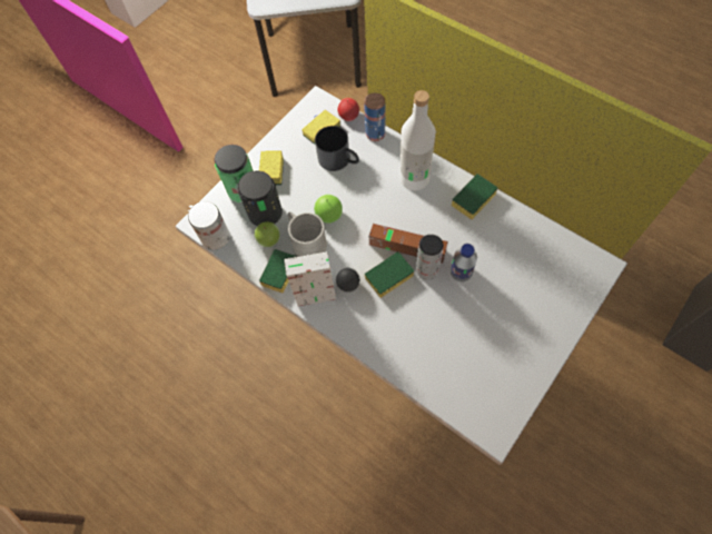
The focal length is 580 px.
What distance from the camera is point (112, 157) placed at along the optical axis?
8.294 feet

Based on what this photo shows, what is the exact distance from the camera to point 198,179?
2458mm

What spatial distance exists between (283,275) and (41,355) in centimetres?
130.6

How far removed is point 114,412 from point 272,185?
118.7 cm

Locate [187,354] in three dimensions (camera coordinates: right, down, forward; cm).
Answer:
(-61.5, 31.9, 212.5)

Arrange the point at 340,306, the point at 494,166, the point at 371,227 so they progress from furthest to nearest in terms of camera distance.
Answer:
the point at 494,166, the point at 371,227, the point at 340,306

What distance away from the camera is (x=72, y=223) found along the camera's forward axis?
7.844 feet

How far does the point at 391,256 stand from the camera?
136.3cm

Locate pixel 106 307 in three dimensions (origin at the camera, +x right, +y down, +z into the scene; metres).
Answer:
(-0.953, 0.155, 2.219)

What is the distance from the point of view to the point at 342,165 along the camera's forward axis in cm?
149.6

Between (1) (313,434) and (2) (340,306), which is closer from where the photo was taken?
(2) (340,306)

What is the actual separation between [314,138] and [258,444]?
3.492 ft

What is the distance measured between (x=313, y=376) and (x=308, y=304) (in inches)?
30.85

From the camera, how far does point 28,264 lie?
2316 millimetres

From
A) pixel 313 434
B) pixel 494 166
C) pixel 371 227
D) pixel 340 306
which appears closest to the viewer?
pixel 340 306

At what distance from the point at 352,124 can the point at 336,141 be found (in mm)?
82

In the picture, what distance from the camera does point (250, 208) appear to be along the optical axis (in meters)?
1.363

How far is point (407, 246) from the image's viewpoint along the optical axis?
53.40 inches

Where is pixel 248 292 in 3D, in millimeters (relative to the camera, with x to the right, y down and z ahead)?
(-410, 96, 2222)

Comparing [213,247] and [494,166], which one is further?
[494,166]

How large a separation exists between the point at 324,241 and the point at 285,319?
856mm

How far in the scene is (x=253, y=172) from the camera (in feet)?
4.459
